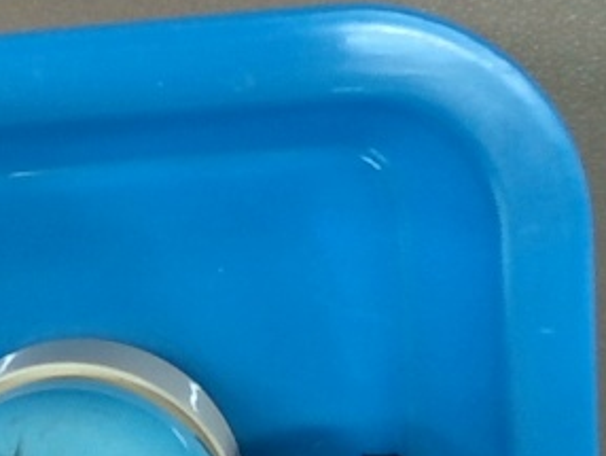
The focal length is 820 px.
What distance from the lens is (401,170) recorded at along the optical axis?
15.4cm

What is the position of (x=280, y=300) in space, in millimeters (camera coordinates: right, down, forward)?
(-5, 14, 161)

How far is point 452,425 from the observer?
154 millimetres

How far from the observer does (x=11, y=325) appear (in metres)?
0.158

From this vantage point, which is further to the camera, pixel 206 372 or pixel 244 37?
pixel 206 372

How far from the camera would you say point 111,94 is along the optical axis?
0.122 metres

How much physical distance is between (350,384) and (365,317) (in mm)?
14

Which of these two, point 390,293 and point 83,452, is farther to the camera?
point 390,293

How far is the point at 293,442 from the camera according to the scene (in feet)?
0.547

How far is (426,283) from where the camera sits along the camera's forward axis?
156 mm

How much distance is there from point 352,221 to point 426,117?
34mm

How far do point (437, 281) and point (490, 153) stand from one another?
31 mm

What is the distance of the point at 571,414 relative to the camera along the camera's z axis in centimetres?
13.9

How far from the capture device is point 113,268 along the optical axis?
15.8cm

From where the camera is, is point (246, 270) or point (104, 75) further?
point (246, 270)

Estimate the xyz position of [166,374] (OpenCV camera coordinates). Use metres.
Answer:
(-0.026, 0.028, 0.156)

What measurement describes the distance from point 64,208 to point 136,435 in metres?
0.046

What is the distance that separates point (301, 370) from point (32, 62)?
80 millimetres

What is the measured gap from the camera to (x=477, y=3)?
0.157m

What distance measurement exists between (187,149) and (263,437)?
0.059 metres

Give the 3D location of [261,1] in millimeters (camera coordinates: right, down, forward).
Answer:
(-8, -43, 153)
